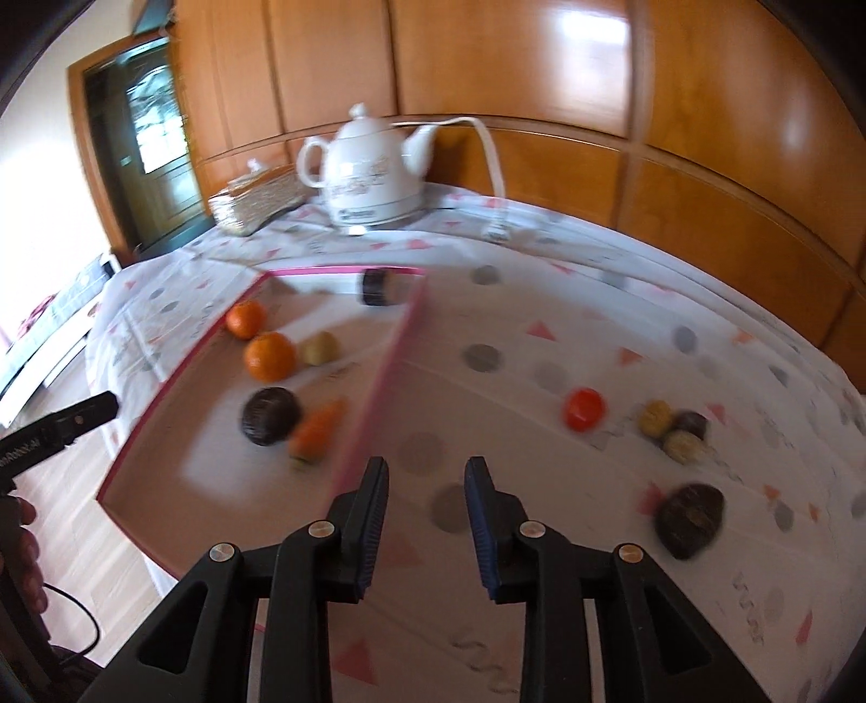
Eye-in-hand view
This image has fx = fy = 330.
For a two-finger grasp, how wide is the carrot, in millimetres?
24 millimetres
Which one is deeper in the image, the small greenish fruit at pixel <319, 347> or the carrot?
the small greenish fruit
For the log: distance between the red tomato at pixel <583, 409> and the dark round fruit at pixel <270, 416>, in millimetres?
201 millimetres
